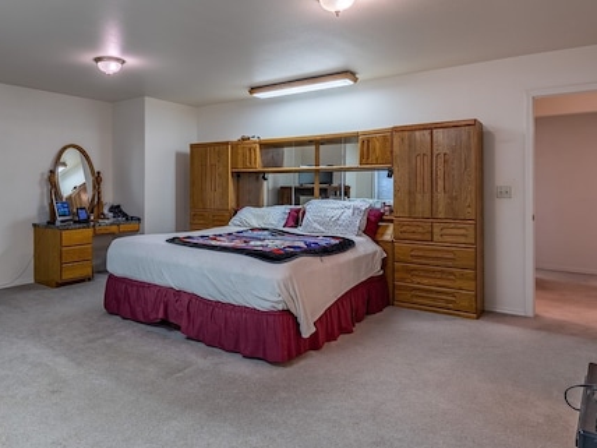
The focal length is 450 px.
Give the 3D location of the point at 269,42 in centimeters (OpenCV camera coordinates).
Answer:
(-26, -161, 397)

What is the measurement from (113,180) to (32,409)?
4.70 metres

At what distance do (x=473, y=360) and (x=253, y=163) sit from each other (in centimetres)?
367

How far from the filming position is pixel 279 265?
3247 millimetres

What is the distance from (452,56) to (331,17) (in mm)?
1697

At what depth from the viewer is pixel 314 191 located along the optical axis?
582 cm

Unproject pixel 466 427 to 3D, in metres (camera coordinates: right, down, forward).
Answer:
(0.85, 1.04, 2.42)

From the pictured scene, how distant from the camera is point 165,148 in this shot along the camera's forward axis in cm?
647

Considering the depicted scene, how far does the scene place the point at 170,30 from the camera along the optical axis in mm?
3567

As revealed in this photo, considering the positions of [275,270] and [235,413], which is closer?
[235,413]

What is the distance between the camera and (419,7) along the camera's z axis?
131 inches

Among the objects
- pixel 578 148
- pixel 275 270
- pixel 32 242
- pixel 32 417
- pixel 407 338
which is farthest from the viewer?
pixel 578 148

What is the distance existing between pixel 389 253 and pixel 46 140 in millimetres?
4608

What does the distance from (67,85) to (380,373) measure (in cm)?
492

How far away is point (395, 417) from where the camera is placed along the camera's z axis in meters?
2.49

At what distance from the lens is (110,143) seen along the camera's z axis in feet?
21.4

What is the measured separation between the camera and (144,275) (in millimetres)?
3906

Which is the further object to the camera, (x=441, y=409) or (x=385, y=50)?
(x=385, y=50)

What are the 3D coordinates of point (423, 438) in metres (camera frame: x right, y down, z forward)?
(0.60, 1.05, 2.30)

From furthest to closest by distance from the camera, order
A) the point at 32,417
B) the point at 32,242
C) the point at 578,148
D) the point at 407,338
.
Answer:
1. the point at 578,148
2. the point at 32,242
3. the point at 407,338
4. the point at 32,417

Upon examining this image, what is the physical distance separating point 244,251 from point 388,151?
2.29m

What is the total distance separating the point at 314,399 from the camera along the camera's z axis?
265 cm

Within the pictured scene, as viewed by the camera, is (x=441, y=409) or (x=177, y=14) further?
(x=177, y=14)
